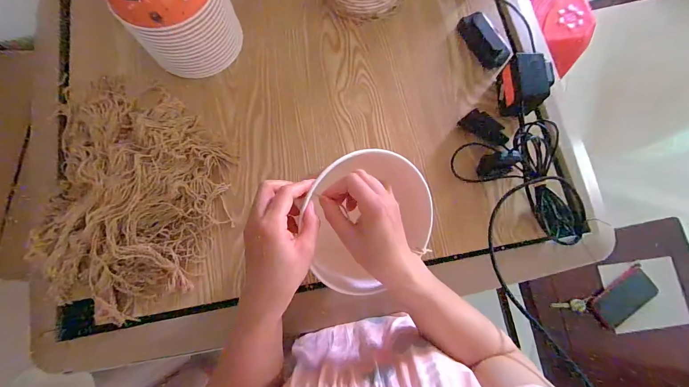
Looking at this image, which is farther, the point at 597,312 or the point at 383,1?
the point at 597,312

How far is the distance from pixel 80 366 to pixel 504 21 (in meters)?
1.044

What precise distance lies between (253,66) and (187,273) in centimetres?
37.0

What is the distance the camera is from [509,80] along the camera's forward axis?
514 millimetres

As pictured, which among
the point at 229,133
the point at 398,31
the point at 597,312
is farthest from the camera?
the point at 597,312

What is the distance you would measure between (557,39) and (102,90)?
3.365ft

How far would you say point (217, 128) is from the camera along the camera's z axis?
21.11 inches

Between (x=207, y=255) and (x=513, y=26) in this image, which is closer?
(x=207, y=255)

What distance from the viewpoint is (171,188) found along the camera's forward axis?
476 mm

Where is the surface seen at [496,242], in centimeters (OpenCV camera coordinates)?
(23.9, 7.8, 49.3)

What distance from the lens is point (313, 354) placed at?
1.404 ft

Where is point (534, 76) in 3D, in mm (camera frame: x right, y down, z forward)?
(295, -182, 486)

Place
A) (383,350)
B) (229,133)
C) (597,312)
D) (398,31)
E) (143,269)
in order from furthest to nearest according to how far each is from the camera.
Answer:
(597,312), (398,31), (229,133), (143,269), (383,350)

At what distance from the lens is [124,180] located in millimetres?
451

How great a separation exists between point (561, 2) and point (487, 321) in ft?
2.885

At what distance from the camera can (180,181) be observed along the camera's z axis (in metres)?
0.481

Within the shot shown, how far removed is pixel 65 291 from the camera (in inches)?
18.09

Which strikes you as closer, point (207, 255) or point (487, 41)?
point (207, 255)

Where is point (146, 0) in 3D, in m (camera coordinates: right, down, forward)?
(-0.256, -0.250, 0.405)

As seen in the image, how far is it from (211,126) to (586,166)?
0.650 meters

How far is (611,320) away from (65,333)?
110.9 cm

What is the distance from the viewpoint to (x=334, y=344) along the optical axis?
0.435m

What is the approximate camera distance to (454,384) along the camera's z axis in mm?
307
